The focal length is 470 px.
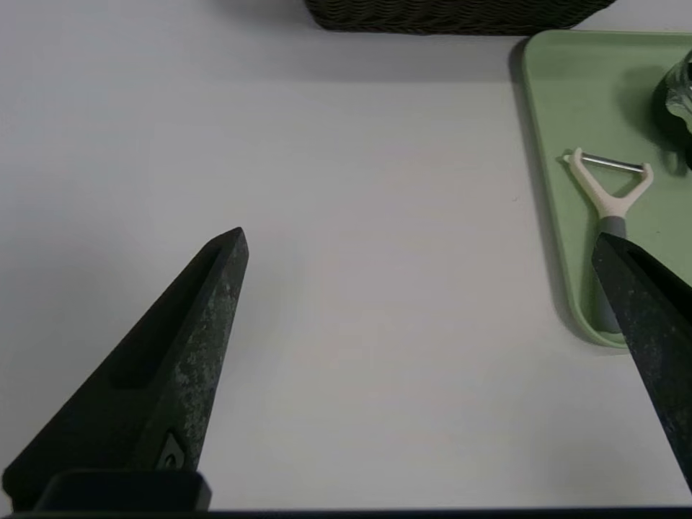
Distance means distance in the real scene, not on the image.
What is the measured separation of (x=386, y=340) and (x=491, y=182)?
0.14 meters

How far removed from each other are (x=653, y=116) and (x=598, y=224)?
10.9cm

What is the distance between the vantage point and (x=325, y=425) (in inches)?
11.26

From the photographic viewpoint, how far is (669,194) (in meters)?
0.34

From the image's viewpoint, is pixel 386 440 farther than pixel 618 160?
No

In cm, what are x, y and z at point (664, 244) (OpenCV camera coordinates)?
(23.9, -1.2, 32.8)

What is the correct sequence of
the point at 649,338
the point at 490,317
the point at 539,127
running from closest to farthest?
the point at 649,338 → the point at 490,317 → the point at 539,127

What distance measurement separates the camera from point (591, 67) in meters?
0.37

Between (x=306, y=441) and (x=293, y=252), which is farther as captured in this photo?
(x=293, y=252)

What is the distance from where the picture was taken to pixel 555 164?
345mm

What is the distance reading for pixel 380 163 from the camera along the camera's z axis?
0.34 meters

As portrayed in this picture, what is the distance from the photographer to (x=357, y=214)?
0.33m

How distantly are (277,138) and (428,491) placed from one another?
258 millimetres

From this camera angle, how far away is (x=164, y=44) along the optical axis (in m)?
0.37

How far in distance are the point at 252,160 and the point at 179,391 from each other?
27.7 centimetres

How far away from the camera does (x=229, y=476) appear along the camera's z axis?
0.907ft

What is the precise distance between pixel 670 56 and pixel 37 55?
20.11 inches

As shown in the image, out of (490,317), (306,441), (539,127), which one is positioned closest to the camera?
(306,441)

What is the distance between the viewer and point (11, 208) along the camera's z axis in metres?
0.32

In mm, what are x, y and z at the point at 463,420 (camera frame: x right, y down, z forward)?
(75, 102, 289)

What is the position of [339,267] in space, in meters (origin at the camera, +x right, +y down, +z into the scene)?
(-0.004, 0.005, 0.317)

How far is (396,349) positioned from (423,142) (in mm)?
157

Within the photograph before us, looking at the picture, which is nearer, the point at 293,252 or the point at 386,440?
the point at 386,440
